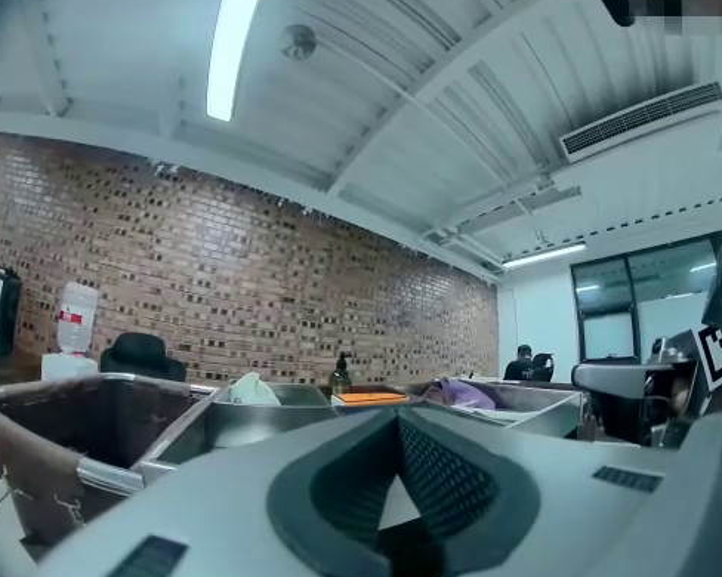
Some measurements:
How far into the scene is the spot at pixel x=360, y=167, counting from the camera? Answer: 297 cm, roughly.
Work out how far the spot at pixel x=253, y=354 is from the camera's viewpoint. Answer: Depth: 250 cm.
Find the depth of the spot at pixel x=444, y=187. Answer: Roughly 336 cm from the viewpoint.
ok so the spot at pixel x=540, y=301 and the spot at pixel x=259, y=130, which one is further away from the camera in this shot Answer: The farther one is the spot at pixel x=540, y=301.
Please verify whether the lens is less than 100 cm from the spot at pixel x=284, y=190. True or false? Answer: false
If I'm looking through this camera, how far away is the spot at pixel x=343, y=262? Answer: The camera is 338 cm from the spot at pixel x=343, y=262.
